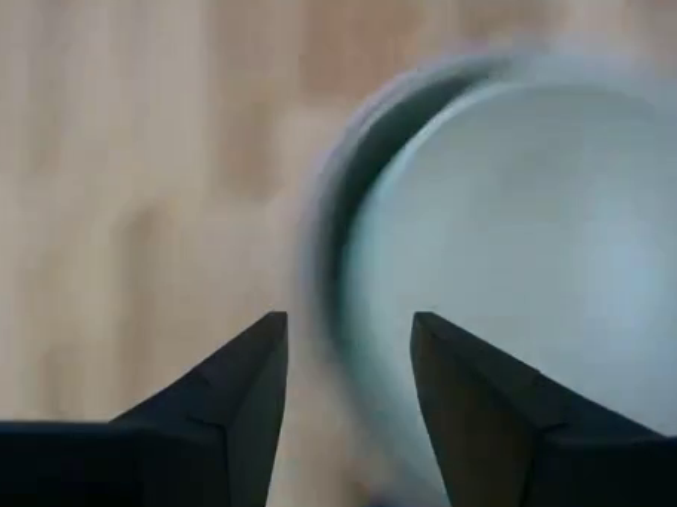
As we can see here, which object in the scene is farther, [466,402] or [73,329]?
[73,329]

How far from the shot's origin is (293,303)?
0.26 m

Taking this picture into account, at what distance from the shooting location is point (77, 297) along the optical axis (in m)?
0.25

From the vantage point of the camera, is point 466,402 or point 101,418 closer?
point 466,402

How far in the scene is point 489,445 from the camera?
0.07 m

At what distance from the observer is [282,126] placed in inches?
10.53

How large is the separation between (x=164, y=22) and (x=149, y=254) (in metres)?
0.13

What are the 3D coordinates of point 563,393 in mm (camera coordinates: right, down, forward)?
(32, 20, 70)

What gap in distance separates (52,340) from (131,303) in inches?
1.80

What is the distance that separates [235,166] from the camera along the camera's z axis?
26.2 cm

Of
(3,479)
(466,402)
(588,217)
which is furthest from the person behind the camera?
(588,217)

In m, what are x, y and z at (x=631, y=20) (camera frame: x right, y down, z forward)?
(0.174, -0.140, 0.298)

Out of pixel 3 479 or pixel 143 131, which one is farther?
pixel 143 131

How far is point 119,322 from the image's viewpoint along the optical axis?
24.8 centimetres

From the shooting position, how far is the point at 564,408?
65 millimetres

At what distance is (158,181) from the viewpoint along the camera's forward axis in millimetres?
257

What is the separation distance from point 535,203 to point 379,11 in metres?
0.15

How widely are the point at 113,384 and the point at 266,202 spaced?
12.7 centimetres

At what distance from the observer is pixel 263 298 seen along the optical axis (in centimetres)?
25.8

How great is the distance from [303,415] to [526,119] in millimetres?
183

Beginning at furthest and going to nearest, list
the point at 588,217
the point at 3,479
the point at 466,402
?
the point at 588,217, the point at 466,402, the point at 3,479

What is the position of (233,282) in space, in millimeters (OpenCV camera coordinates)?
(-57, 16, 257)

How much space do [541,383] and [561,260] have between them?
0.16 meters
